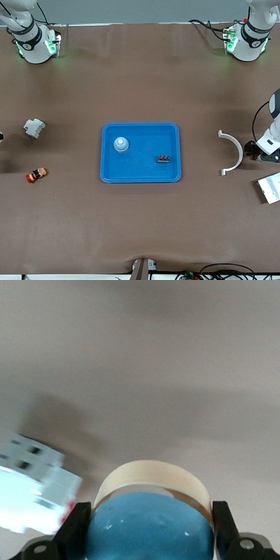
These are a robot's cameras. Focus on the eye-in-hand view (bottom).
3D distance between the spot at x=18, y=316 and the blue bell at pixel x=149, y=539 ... 0.16 m
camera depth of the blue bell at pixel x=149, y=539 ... 0.12 m
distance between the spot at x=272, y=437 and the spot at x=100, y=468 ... 0.14 m
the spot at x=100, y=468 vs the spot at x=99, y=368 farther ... The spot at x=100, y=468
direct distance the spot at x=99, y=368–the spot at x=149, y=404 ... 0.04 m
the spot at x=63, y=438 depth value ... 0.26 m
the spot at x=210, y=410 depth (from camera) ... 0.21 m
